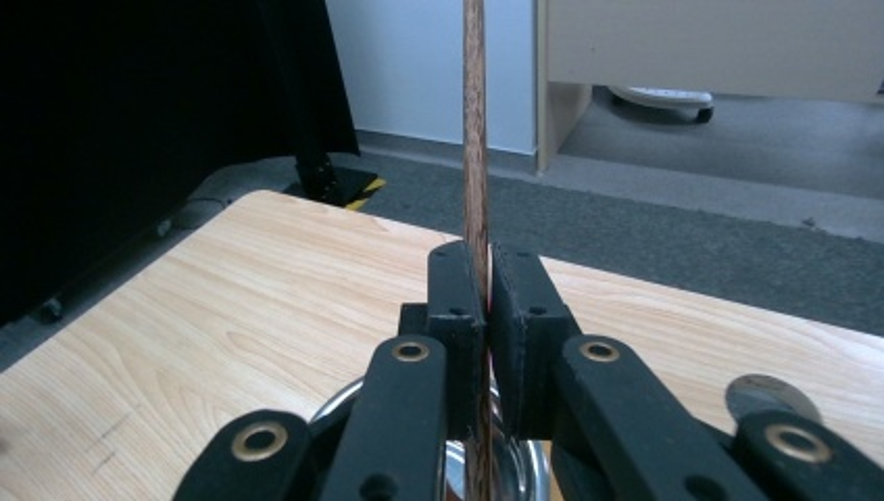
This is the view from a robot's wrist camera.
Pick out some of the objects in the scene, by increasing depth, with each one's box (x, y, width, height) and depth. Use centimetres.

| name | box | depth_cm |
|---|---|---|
| beige desk | [0, 192, 884, 307] | 40.7 |
| beige desk | [536, 0, 348, 171] | 102.7 |
| black curtain | [0, 0, 359, 324] | 117.0 |

